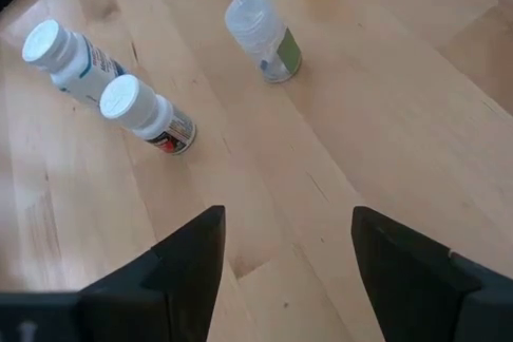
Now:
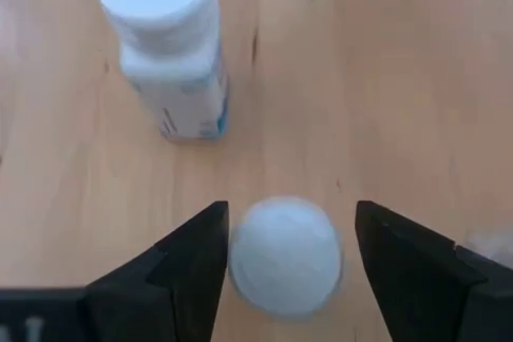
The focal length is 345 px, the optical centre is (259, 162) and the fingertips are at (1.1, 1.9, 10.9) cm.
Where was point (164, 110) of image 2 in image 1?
[87, 97]
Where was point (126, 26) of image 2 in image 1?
[40, 64]
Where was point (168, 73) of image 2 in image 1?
[68, 74]
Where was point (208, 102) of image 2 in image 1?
[100, 77]
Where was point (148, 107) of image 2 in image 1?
[76, 98]
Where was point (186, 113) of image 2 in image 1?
[95, 90]
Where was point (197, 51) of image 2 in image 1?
[74, 59]
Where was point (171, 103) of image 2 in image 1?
[84, 90]
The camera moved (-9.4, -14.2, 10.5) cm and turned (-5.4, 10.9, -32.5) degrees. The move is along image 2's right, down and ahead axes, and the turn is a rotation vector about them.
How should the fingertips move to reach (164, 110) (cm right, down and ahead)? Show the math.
Same point in image 1: (87, 97)
Lens distortion: small
Without the rotation = (87, 97) rotated by (5.4, -10.9, 32.5) degrees = (75, -61)
Disparity in y = -61 - 110 = -171 px
Pixels from centre = -61 - 162 = -223 px
Depth = (focal length · move down - pixels from centre · move ahead) / disparity = (345 · (-14.2) - (-223) · 10.5) / (-171) = (-4899 - (-2341.5)) / (-171) = -2557.5 / (-171) = 15.0 cm
Right of the camera = (x - centre x) · depth / focal length = (164 - 259) · 15.0 / 345 = -4.1 cm
Down from the camera = (y - centre y) · depth / focal length = (110 - 162) · 15.0 / 345 = -2.3 cm
From the fingertips = (right, down, depth) - fingertips = (-4.1, -2.3, 15.0) - (1.1, 1.9, 10.9) = (-5.2, -4.2, 4.1) cm
Between the fingers? no
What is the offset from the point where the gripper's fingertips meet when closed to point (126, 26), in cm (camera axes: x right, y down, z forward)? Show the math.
Same point in image 1: (40, 64)
Lens distortion: small
Without the rotation = (40, 64) rotated by (5.4, -10.9, 32.5) degrees = (43, -131)
Disparity in y = -131 - 26 = -157 px
Pixels from centre = -131 - 162 = -293 px
Depth = (focal length · move down - pixels from centre · move ahead) / disparity = (345 · (-14.2) - (-293) · 10.5) / (-157) = (-4899 - (-3076.5)) / (-157) = -1822.5 / (-157) = 11.6 cm
Right of the camera = (x - centre x) · depth / focal length = (126 - 259) · 11.6 / 345 = -4.5 cm
Down from the camera = (y - centre y) · depth / focal length = (26 - 162) · 11.6 / 345 = -4.6 cm
From the fingertips = (right, down, depth) - fingertips = (-4.5, -4.6, 11.6) - (1.1, 1.9, 10.9) = (-5.6, -6.5, 0.7) cm
Between the fingers? no
